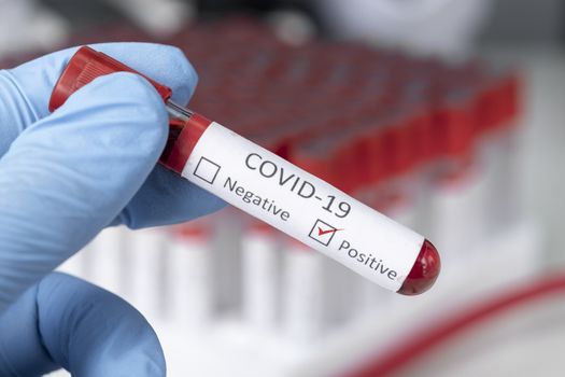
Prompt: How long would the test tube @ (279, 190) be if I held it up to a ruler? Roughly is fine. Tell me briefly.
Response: It's 9 cm long.

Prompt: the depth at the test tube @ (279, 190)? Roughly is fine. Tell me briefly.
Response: Depth: 30 cm.

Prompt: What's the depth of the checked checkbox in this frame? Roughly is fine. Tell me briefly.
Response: The checked checkbox sits about 30 cm away.

